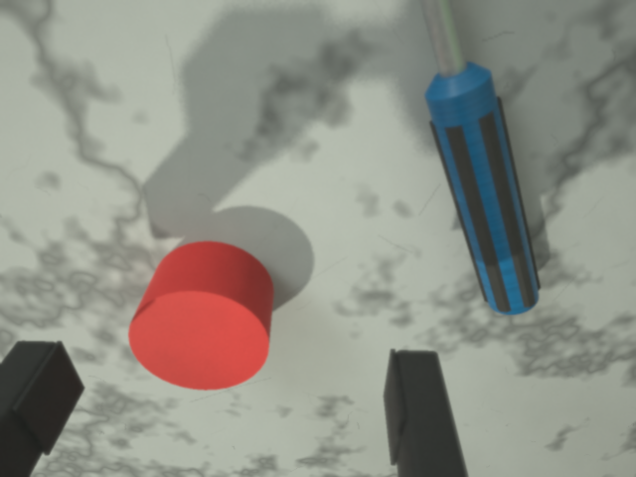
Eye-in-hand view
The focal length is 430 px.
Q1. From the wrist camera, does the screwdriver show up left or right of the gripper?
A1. Right

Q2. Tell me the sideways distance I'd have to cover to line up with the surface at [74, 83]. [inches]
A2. 1.6 in to the left

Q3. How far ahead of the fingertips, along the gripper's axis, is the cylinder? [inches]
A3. 0.7 in

